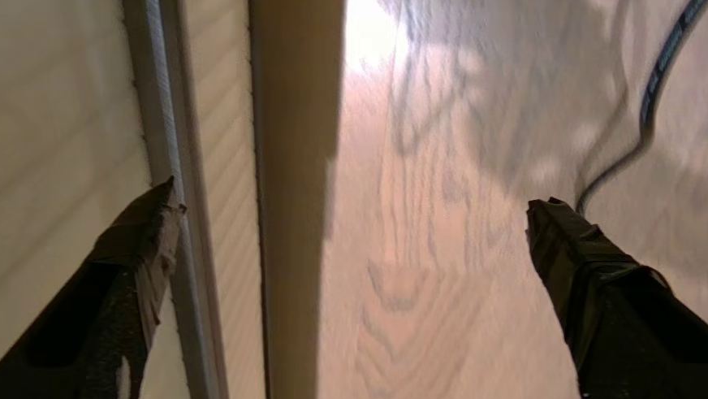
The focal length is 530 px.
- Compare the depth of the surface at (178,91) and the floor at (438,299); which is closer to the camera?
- The surface at (178,91) is closer.
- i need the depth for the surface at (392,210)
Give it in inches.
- The surface at (392,210) sits about 20.1 inches away.
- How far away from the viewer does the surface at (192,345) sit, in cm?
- 27.0 centimeters, roughly.
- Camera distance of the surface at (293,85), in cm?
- 45.3 centimeters or so.
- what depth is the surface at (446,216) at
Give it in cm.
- The depth is 51.0 centimeters.
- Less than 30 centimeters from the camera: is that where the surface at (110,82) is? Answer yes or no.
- yes
